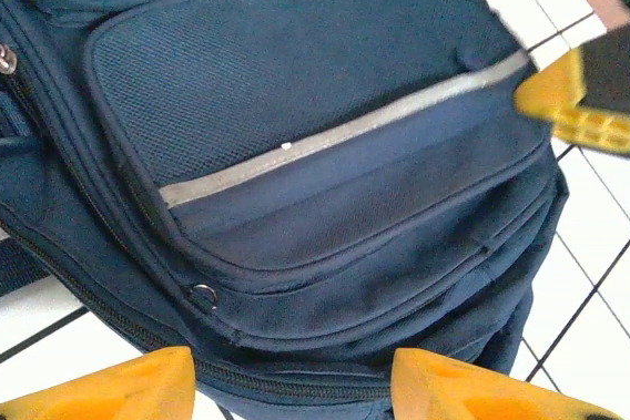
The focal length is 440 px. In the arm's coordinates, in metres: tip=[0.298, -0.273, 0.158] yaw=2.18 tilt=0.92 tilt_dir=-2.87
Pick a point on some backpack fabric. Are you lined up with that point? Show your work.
Backpack fabric: at (285, 177)
Where the gripper would land, going straight down: (212, 377)
Offset right in the picture ≈ 0.023 m
Offset up in the picture ≈ 0.077 m
Picture right, in the arm's axes = (cos(yaw), sin(yaw)) = (cos(2.18), sin(2.18)) = (-0.572, 0.820)
Picture up, in the arm's axes = (-sin(yaw), cos(yaw)) = (-0.820, -0.572)
Move = offset right × picture right + offset up × picture up = 0.023 × (-0.572, 0.820) + 0.077 × (-0.820, -0.572) = (-0.076, -0.025) m
New position = tip + move = (0.298, -0.273) + (-0.076, -0.025) = (0.222, -0.298) m
Distance to move = √((-0.076)² + (-0.025)²) = 0.080 m
Lined up (within 0.02 m)? 0.080 ≥ 0.02, so no
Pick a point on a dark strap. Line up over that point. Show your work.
Dark strap: at (2, 268)
Where the gripper would land, going straight down: (212, 377)
Offset right in the picture ≈ -0.084 m
Offset up in the picture ≈ 0.046 m
Picture right, in the arm's axes = (cos(yaw), sin(yaw)) = (cos(2.18), sin(2.18)) = (-0.572, 0.820)
Picture up, in the arm's axes = (-sin(yaw), cos(yaw)) = (-0.820, -0.572)
Move = offset right × picture right + offset up × picture up = -0.084 × (-0.572, 0.820) + 0.046 × (-0.820, -0.572) = (0.010, -0.095) m
New position = tip + move = (0.298, -0.273) + (0.010, -0.095) = (0.308, -0.368) m
Distance to move = √(0.010² + (-0.095)²) = 0.096 m
Lined up before moving (within 0.02 m)? 0.096 ≥ 0.02, so no
